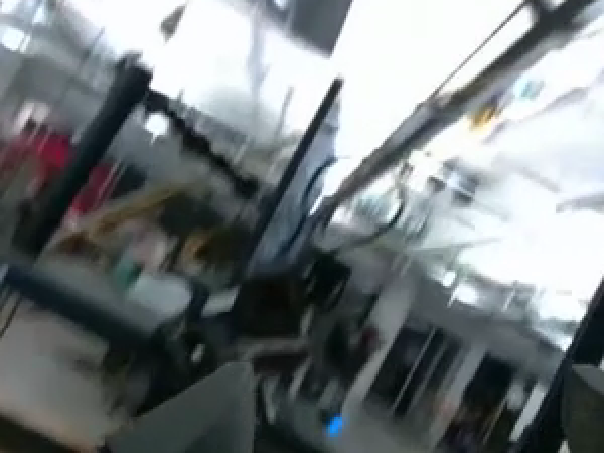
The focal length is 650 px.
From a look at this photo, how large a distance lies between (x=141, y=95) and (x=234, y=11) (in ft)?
10.010

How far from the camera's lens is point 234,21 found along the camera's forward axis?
3928mm

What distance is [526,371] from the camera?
366.7 cm

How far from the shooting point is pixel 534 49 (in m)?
2.803

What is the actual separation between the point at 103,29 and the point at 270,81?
3.209 ft

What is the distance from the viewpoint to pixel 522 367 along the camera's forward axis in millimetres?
3674

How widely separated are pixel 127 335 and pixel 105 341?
0.108ft

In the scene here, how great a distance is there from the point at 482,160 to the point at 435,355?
1.200 metres

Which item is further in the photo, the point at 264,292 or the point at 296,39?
the point at 296,39

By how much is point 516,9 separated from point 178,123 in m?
2.330

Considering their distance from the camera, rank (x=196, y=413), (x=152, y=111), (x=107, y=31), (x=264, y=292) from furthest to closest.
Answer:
(x=107, y=31) > (x=152, y=111) > (x=264, y=292) > (x=196, y=413)

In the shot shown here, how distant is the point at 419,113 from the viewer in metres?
3.471

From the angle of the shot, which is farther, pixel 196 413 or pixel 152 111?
pixel 152 111

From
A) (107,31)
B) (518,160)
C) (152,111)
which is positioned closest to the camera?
(152,111)

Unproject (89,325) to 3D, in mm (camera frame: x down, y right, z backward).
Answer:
(133, -283, -888)

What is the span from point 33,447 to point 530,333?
3529 millimetres

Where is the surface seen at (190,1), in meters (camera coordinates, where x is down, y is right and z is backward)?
(-1.291, -0.633, -3.919)

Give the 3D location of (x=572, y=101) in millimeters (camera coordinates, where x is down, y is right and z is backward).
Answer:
(-561, 1220, -2892)

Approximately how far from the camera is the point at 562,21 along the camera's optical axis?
8.682 ft

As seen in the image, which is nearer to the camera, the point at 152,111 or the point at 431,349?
the point at 152,111

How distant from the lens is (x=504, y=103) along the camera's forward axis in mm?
3217

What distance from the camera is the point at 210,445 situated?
8.0cm

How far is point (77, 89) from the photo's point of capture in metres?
3.806
